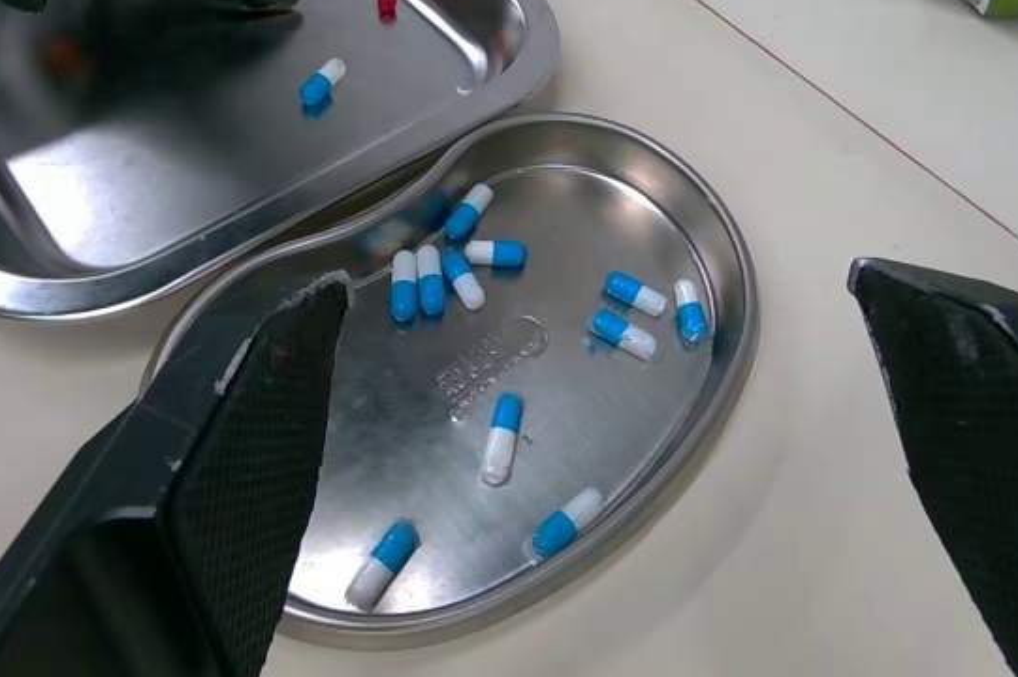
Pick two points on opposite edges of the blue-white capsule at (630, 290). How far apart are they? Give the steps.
Physical span ≈ 1.9 cm
Endpoints: (606, 279), (664, 307)
Span in pixels = √((664 - 606)² + (307 - 279)²) = 64 px
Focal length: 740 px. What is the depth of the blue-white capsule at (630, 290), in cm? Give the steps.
Depth = focal length · physical span / span in pixels = 740 · 1.9 / 64 = 22.0 cm
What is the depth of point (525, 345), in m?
0.215
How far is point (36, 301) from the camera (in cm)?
17.6
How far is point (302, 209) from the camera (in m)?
0.204
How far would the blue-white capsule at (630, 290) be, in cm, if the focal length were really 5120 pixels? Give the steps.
Depth = focal length · physical span / span in pixels = 5120 · 1.9 / 64 = 152.0 cm
